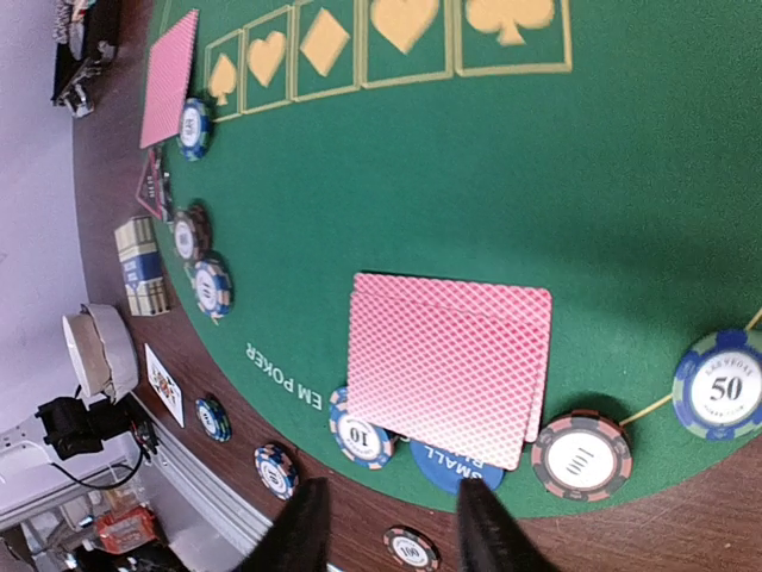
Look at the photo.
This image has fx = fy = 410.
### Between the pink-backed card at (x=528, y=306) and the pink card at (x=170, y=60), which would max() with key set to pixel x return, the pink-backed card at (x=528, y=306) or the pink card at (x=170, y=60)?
The pink-backed card.

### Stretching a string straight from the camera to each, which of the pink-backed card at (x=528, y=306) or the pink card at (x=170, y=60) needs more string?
The pink card.

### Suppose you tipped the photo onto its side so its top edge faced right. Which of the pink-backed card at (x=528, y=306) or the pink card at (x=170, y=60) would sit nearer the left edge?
The pink-backed card.

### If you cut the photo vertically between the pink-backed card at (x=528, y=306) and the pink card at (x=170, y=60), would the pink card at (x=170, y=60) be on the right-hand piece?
No.

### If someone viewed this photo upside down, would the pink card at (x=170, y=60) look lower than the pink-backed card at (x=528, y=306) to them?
Yes.

